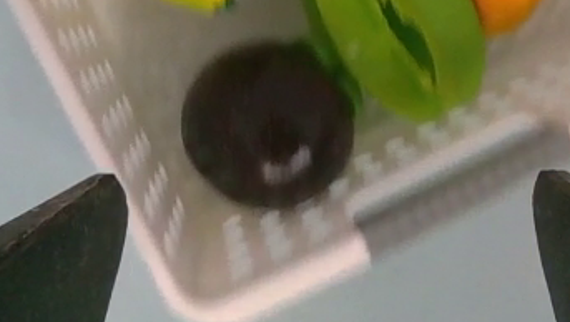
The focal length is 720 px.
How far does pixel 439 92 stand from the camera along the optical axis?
0.267m

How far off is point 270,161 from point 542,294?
17.0 cm

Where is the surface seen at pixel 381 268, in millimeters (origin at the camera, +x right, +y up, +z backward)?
(45, -48, -329)

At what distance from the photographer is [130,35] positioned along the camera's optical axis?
292mm

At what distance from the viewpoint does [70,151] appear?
303 millimetres

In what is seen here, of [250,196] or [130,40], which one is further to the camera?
[130,40]

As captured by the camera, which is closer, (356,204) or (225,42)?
(356,204)

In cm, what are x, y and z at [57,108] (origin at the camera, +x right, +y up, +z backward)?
(-9.3, 2.2, -29.9)

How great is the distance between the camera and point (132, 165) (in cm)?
24.3

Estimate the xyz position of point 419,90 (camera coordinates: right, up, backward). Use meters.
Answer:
(0.051, 0.027, -0.267)

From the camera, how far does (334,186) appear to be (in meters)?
0.272

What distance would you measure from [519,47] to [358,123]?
3.09 inches

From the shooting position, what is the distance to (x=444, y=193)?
0.241m

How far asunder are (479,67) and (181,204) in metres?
0.129

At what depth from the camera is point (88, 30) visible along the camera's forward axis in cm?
26.9

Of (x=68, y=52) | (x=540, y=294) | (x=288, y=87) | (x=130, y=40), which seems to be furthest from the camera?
(x=540, y=294)

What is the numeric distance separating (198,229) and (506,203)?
14.5cm

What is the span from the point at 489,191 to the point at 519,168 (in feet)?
0.044

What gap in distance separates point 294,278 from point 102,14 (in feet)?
0.440

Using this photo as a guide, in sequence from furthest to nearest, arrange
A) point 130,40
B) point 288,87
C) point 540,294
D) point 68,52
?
point 540,294, point 130,40, point 288,87, point 68,52

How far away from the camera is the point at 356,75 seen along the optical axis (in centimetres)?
26.7

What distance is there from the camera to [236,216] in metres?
0.286

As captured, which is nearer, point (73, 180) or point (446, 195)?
point (446, 195)
